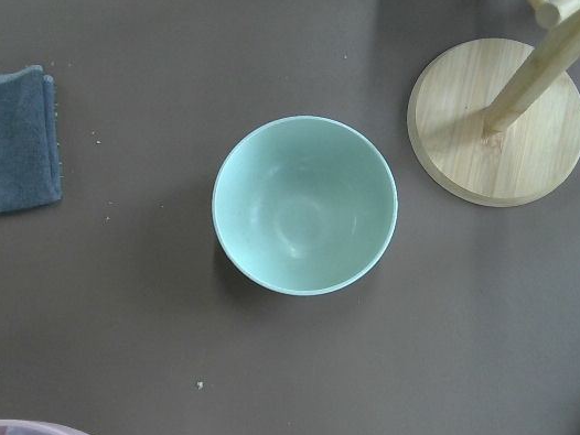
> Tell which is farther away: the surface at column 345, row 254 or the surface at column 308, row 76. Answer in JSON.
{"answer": "surface at column 308, row 76"}
